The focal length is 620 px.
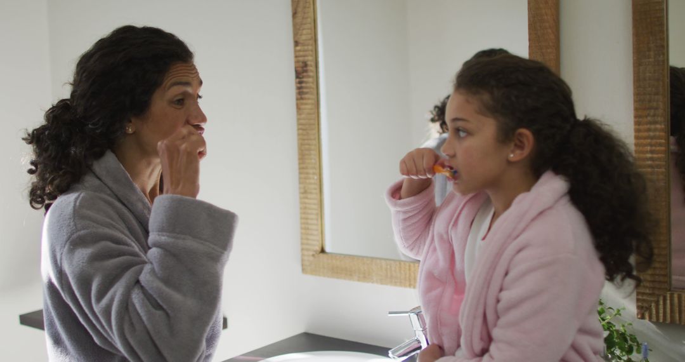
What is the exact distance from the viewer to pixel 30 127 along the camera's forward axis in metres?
2.34

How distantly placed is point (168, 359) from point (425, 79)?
0.92m

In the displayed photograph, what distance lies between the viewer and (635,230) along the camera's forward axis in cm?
83

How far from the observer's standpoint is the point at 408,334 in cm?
161

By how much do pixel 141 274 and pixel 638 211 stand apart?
71 cm

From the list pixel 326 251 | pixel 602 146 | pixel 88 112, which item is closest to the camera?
pixel 602 146

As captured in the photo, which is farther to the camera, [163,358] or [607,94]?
[607,94]

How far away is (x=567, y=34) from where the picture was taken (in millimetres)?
1336

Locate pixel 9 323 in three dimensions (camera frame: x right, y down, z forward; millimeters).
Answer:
(-1229, 525, 2289)

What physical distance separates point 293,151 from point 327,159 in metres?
0.12

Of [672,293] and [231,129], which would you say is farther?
[231,129]

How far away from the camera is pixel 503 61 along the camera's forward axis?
0.84 metres

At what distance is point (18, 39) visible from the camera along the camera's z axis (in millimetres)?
2289

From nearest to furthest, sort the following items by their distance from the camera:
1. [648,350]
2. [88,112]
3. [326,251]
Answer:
[88,112] → [648,350] → [326,251]

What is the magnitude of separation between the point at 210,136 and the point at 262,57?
33 centimetres

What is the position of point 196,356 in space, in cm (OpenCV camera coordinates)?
(-22, 26, 94)

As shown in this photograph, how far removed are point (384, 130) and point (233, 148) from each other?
1.83 feet

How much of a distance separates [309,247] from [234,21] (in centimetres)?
72

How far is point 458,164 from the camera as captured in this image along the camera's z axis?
0.87 metres

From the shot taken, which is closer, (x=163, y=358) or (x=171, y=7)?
(x=163, y=358)

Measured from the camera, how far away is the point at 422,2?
1524 millimetres

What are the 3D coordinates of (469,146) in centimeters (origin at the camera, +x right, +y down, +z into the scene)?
(17, -5, 85)

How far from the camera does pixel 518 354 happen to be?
0.77 metres
